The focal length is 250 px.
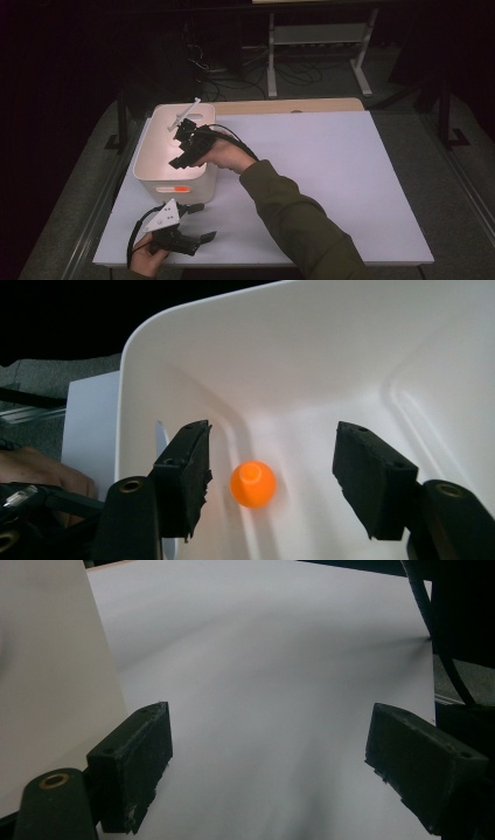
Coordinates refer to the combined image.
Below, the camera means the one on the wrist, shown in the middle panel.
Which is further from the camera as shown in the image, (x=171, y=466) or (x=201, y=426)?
(x=201, y=426)

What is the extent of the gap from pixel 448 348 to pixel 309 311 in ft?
0.44

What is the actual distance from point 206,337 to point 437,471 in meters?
0.24

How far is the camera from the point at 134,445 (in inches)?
4.80

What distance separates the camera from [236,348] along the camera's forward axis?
0.19 m

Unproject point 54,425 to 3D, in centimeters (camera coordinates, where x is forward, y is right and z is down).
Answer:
(108.8, -83.3, 2.4)

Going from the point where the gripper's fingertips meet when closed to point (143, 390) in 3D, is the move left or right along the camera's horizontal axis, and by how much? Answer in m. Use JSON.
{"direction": "left", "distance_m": 0.070}

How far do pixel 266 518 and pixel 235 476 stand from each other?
50 mm

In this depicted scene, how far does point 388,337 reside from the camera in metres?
0.22

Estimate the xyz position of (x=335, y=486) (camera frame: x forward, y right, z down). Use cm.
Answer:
(23.9, 8.4, 6.3)

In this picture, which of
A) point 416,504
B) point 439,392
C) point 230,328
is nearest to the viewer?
point 416,504

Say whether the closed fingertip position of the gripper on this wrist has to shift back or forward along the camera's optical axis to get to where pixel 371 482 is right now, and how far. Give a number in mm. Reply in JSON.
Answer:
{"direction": "back", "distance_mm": 37}

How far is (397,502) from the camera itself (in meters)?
0.07

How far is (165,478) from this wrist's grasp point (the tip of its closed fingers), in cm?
5.4

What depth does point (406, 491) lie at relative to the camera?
6.9 cm

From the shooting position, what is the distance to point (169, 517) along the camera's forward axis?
0.240ft

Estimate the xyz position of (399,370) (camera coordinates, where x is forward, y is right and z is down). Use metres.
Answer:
(0.255, 0.154, -0.050)

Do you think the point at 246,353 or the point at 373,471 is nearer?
the point at 373,471

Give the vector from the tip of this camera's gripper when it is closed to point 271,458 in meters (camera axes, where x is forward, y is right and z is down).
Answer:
(0.146, 0.016, 0.032)

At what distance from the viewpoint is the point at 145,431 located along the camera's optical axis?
0.14m

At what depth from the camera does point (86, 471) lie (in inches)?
10.57

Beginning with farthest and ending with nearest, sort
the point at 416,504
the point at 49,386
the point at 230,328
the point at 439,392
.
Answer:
1. the point at 49,386
2. the point at 439,392
3. the point at 230,328
4. the point at 416,504

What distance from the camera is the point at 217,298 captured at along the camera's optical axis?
153 millimetres

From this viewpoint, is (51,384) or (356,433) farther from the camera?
(51,384)

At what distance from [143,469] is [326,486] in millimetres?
176

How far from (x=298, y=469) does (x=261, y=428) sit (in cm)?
5.7
